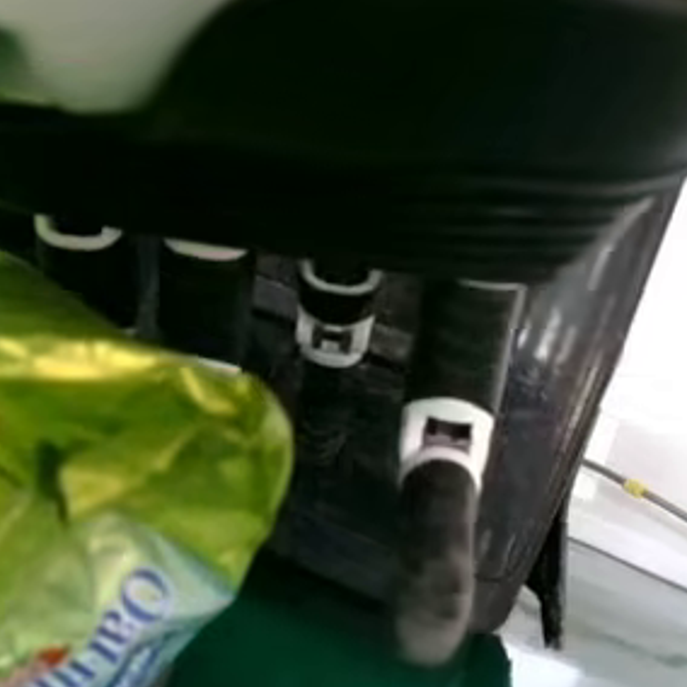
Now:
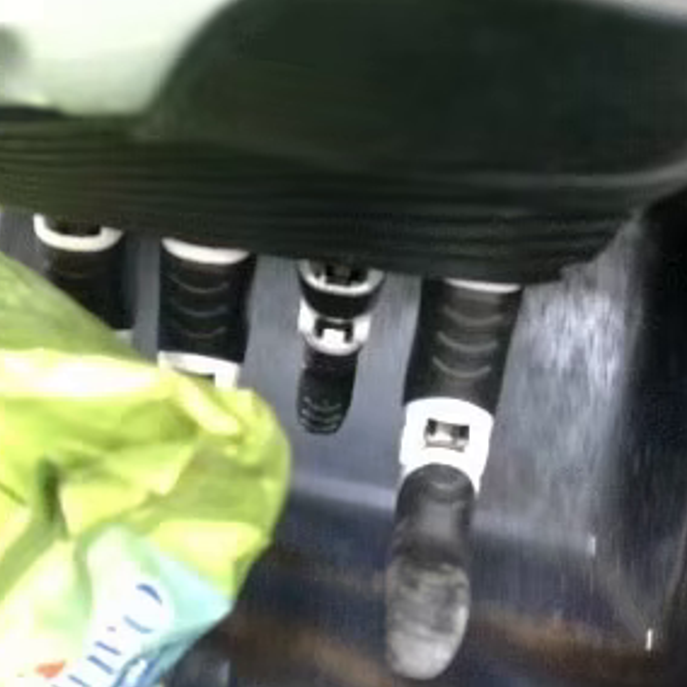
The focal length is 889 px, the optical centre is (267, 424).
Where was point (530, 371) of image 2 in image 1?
hidden
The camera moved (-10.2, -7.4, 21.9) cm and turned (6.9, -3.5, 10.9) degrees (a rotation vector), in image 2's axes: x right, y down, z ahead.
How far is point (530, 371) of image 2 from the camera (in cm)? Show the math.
In image 1: hidden, so can't triangulate
Depth ~ 31.2 cm
